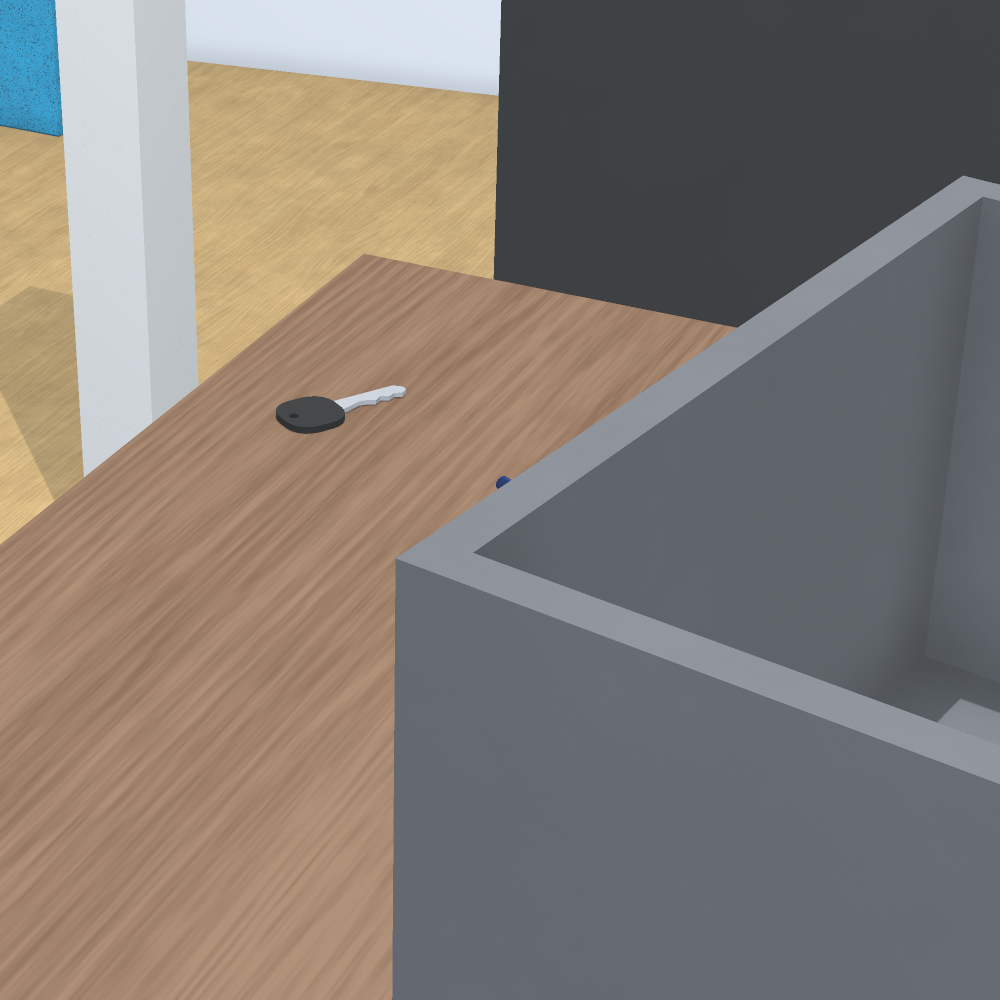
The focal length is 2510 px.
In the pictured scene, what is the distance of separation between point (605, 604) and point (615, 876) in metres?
0.064

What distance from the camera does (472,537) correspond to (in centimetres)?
57.8

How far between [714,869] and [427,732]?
78 mm

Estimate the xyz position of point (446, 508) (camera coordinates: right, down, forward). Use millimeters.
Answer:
(-20, 3, 941)

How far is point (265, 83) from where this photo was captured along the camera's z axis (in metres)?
3.682

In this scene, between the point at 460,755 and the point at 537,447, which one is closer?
the point at 460,755

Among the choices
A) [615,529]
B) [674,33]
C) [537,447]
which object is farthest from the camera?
[674,33]

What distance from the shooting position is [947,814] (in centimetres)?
50.7

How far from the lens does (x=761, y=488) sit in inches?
27.44

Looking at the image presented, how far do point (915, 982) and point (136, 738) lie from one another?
1.121ft

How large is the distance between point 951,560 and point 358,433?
0.265 metres

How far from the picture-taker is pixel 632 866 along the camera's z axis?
56.4 cm

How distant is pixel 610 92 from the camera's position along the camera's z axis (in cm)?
126.9

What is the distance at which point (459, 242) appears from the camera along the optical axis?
10.426 ft

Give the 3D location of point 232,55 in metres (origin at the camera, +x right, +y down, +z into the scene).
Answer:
(-0.399, -0.662, 3.740)

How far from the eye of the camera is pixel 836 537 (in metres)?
0.754

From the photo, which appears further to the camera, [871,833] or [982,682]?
[982,682]
